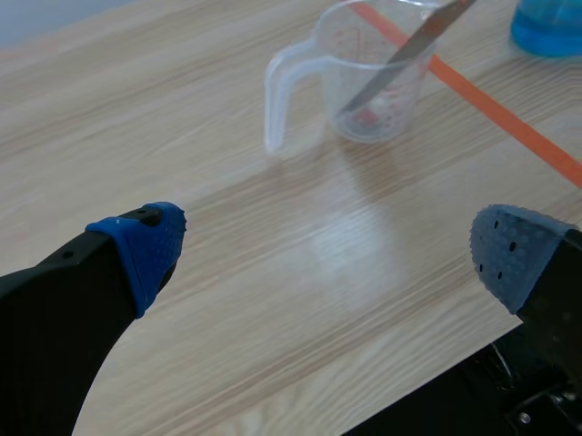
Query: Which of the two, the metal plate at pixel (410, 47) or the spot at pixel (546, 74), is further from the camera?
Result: The spot at pixel (546, 74) is further.
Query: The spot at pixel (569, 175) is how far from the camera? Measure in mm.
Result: Roughly 281 mm from the viewpoint.
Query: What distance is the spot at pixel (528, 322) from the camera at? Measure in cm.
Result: I'd estimate 8.7 cm.
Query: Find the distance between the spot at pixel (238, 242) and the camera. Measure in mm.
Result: 283 mm or so.
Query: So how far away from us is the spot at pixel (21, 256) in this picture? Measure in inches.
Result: It's 11.7 in away.
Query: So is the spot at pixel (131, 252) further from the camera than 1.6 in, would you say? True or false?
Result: true
